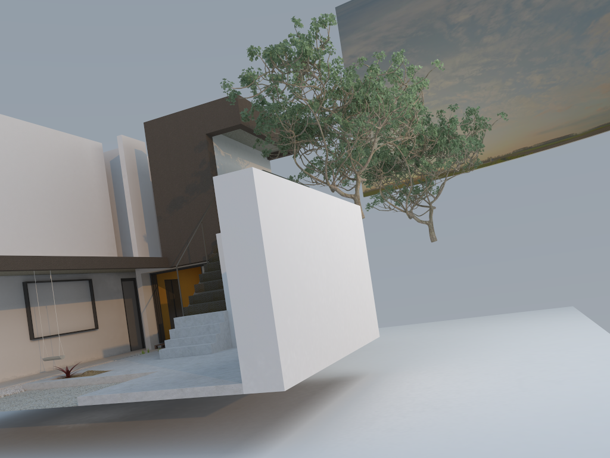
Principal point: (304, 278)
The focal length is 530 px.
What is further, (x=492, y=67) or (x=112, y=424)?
(x=492, y=67)

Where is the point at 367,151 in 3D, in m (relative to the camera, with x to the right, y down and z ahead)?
(1.90, -3.84, 15.93)

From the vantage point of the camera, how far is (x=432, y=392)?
724 cm

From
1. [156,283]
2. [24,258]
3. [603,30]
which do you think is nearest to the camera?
[24,258]

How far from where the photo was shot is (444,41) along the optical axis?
21667 mm

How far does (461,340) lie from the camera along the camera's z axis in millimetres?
12101

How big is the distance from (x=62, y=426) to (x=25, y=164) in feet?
21.4

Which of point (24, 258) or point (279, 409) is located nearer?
point (279, 409)

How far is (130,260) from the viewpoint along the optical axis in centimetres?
1199

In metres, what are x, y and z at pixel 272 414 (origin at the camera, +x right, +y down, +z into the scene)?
(-0.45, 1.89, 7.36)

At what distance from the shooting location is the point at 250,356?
559 cm

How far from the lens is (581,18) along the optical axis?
18056mm

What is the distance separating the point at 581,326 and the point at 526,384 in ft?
18.1

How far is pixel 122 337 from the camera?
46.5 ft

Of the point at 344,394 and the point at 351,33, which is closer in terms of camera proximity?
the point at 344,394

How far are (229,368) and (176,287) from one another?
8889 mm

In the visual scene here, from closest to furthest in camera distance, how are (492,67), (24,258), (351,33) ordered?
(24,258)
(492,67)
(351,33)

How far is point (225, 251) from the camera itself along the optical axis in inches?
223

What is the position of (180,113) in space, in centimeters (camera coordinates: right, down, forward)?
(-308, -410, 1303)

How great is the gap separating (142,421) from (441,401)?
15.0 feet

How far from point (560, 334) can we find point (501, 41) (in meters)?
14.2

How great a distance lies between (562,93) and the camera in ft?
61.7

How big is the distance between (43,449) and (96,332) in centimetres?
643
